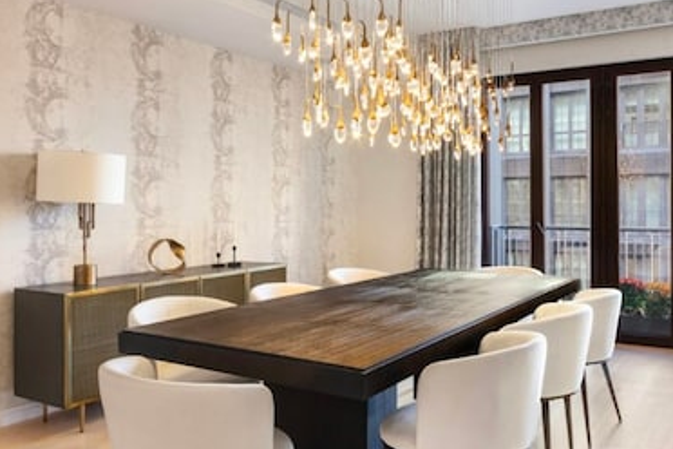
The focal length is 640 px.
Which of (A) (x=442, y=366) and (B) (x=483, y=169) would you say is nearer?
(A) (x=442, y=366)

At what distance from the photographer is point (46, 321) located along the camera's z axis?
3.53 m

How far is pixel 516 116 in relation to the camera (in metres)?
5.92

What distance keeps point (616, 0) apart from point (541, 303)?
119 inches

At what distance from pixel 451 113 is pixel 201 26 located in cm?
187

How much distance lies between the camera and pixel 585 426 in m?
3.35

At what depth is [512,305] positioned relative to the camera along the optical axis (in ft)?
9.67

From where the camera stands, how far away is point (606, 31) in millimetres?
5235

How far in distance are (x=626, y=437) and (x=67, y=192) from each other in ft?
10.4

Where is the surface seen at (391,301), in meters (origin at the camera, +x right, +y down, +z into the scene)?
(0.26, 0.36, 3.06)

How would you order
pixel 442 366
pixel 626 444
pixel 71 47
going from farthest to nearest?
pixel 71 47 > pixel 626 444 > pixel 442 366

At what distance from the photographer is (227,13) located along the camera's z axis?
4.09m

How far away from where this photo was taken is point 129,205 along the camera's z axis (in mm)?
4335

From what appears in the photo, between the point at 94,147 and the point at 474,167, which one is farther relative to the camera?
the point at 474,167

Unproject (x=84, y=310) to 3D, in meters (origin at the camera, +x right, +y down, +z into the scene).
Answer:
(-1.34, 0.45, 3.53)

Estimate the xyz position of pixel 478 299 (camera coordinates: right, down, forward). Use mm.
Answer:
(683, 354, 3091)

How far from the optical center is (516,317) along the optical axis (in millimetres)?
2945

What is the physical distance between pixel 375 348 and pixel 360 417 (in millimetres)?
549

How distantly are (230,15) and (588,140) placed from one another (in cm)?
331

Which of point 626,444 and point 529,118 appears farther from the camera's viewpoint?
point 529,118

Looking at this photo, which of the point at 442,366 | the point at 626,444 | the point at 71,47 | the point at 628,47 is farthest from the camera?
the point at 628,47

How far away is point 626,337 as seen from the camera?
5.49m

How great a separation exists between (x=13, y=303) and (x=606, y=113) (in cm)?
471
